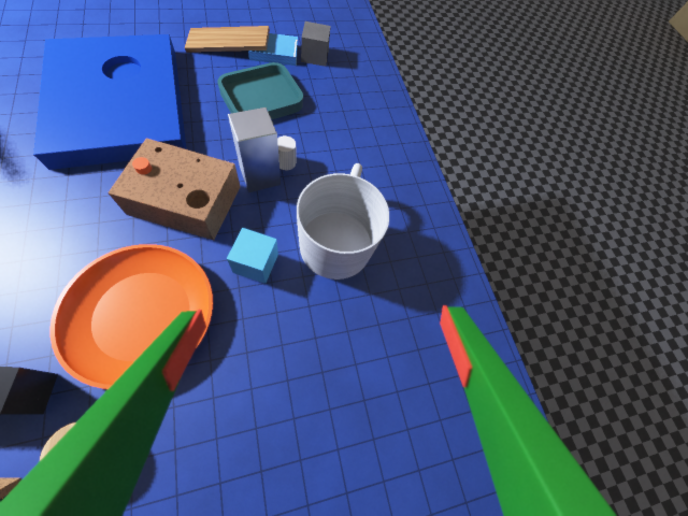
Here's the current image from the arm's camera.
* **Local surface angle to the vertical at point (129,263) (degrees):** 60
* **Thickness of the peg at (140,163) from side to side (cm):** 1.5
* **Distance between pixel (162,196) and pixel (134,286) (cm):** 9.0
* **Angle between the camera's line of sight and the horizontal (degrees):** 64
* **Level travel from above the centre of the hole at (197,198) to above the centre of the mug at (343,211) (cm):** 14.1
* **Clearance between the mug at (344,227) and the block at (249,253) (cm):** 2.1
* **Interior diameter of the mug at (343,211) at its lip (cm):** 8.2
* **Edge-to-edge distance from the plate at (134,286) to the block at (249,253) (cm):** 2.3
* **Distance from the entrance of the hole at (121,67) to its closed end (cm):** 0.9
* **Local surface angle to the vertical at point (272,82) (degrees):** 90
